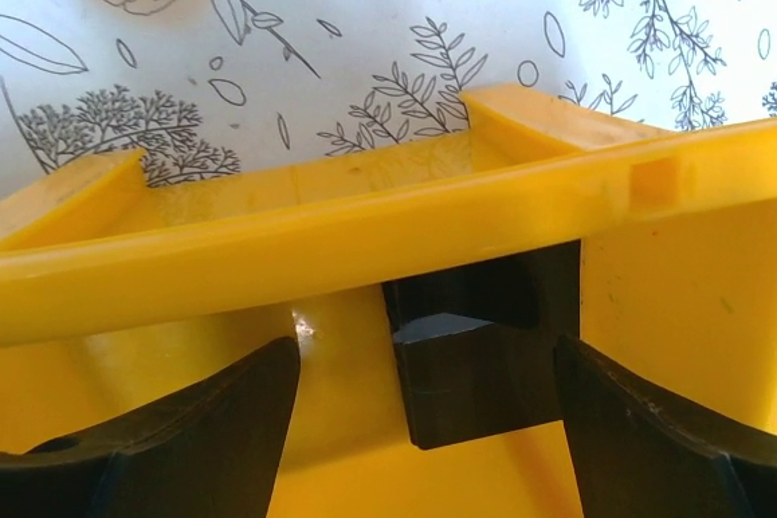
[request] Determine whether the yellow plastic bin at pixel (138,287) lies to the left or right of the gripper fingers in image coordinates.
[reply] left
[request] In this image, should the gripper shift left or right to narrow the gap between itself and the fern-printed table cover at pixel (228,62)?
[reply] left
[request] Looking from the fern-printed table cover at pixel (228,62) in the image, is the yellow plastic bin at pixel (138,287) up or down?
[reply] down
